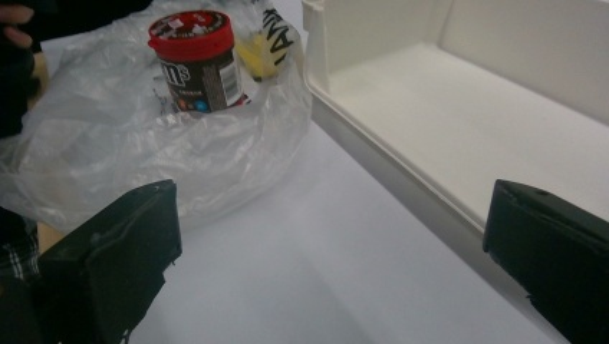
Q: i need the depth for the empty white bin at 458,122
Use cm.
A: 26.8 centimeters, roughly.
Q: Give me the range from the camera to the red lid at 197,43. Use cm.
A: I'd say 23.0 centimeters.
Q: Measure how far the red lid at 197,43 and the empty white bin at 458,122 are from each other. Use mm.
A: I get 222 millimeters.
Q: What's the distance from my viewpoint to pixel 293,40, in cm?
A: Somewhere near 30.0 centimeters.
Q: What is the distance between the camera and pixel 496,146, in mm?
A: 245 millimeters from the camera.
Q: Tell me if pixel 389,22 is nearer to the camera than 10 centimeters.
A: Nope.
